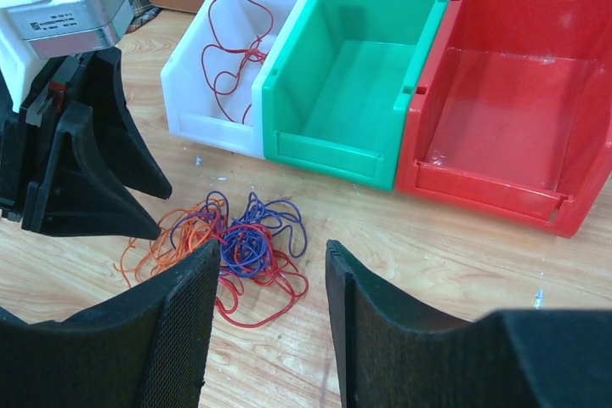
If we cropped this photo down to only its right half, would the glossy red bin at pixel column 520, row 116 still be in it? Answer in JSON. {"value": "yes"}
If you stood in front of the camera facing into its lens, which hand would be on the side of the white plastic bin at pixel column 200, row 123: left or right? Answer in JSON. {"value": "right"}
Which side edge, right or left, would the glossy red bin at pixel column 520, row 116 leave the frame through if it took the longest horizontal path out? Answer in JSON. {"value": "left"}
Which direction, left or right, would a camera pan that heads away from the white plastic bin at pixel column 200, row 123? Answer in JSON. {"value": "right"}
